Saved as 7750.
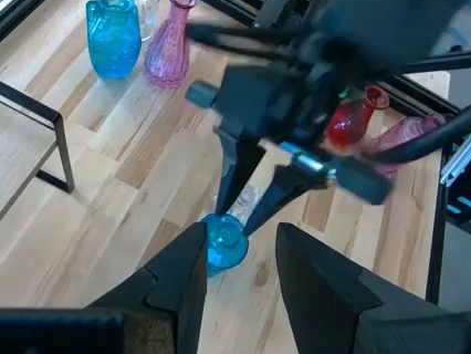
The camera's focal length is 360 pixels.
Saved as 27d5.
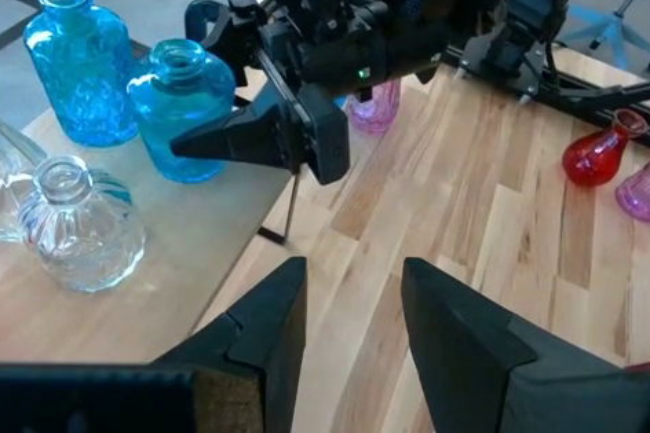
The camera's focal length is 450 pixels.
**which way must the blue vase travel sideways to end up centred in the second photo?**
Right

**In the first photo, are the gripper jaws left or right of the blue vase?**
Right

